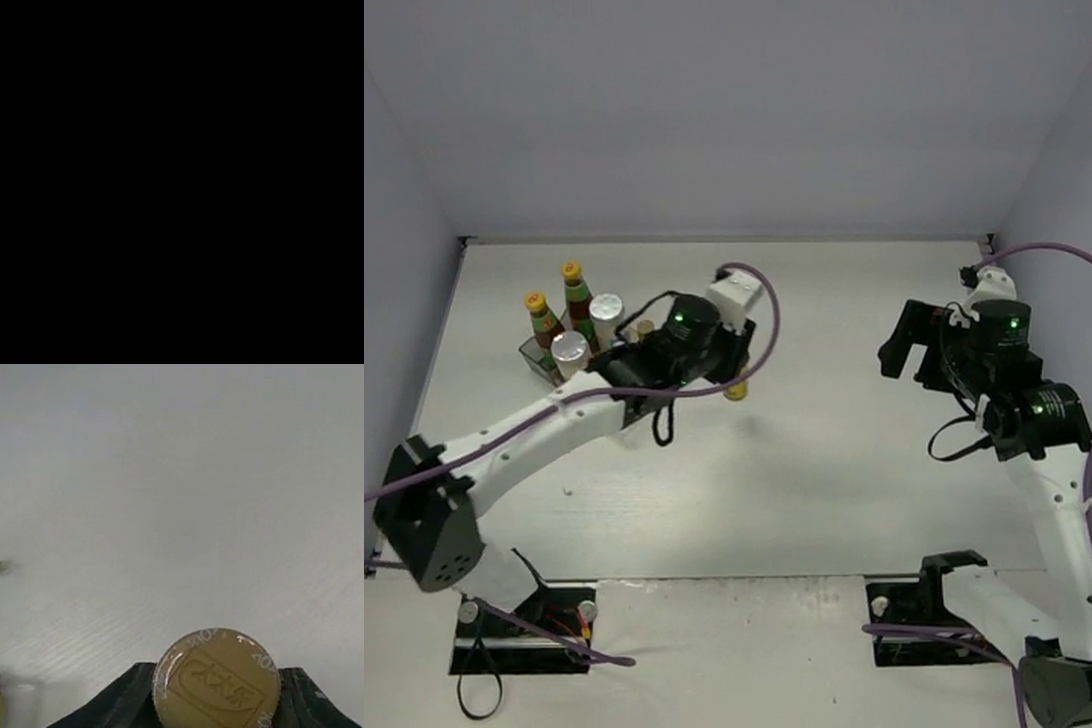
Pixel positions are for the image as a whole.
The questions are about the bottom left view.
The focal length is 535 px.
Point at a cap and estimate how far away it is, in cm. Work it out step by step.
Pixel: (217, 694)
Opposite edges: (152, 693), (280, 693)
Size in pixels = 280 - 152 = 128 px
Real size ~ 2.8 cm
Distance = focal length * real size / size in pixels = 535 * 2.8 / 128 = 11.7 cm
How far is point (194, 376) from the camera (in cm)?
37.6
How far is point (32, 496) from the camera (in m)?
0.358
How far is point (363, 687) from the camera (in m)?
0.342
